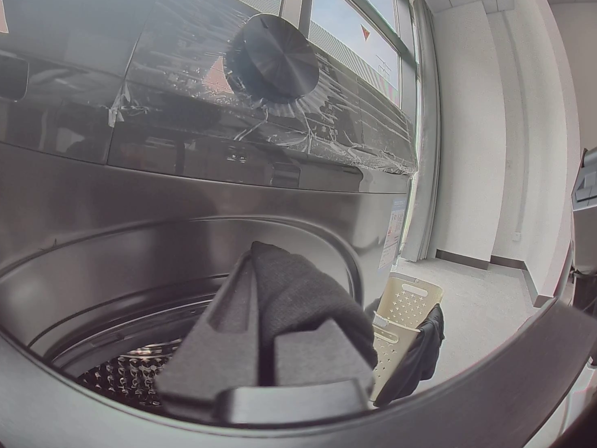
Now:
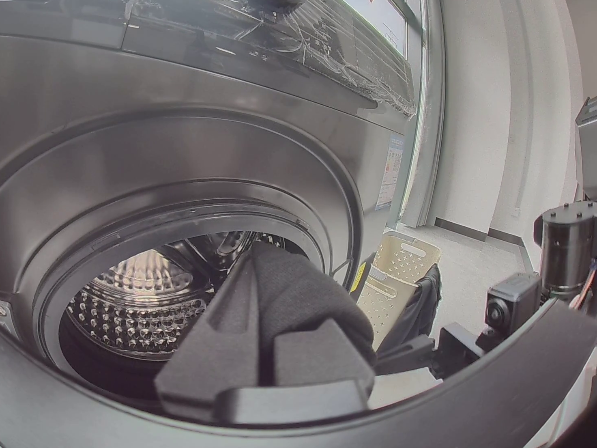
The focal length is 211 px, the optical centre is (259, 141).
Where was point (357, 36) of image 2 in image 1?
[362, 107]
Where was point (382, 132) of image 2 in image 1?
[385, 198]
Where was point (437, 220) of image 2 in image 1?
[438, 252]
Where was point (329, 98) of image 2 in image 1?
[334, 182]
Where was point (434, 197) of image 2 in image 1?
[433, 229]
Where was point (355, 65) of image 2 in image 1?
[361, 142]
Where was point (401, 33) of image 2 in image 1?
[395, 68]
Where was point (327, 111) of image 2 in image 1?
[331, 196]
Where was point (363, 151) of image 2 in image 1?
[366, 223]
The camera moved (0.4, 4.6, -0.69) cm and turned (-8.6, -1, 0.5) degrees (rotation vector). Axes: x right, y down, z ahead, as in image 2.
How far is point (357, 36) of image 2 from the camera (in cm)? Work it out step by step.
Match in image 1: (362, 107)
Lens distortion: too large to triangulate
Estimated depth: about 19.5 cm
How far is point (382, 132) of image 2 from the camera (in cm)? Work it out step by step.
Match in image 1: (385, 198)
Lens distortion: too large to triangulate
Estimated depth: about 24.3 cm
